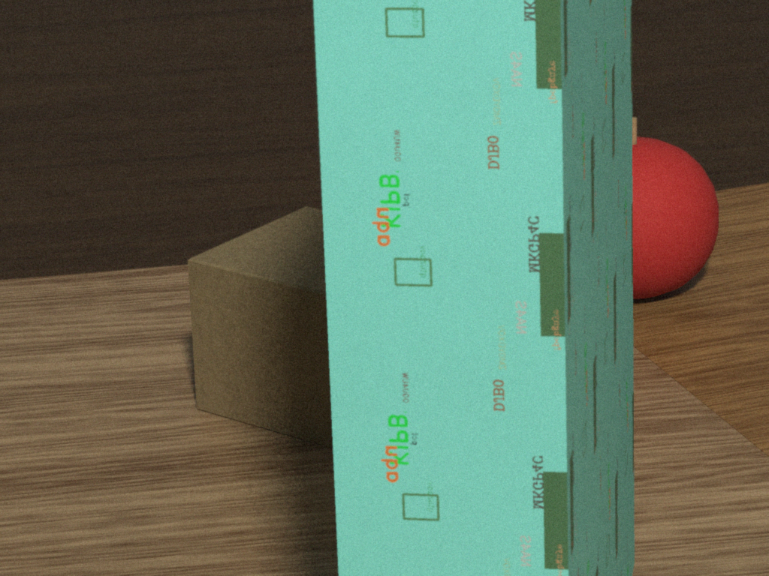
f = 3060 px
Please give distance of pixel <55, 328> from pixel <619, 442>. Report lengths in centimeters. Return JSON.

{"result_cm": 34.1}

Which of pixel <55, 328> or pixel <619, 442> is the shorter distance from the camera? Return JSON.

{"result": "pixel <619, 442>"}

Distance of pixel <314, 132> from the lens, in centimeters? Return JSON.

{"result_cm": 425.4}

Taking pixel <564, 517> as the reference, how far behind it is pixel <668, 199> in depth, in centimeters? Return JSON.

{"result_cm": 40.3}

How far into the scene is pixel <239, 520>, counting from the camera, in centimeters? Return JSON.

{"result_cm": 101.0}

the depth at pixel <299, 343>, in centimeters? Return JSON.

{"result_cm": 105.5}

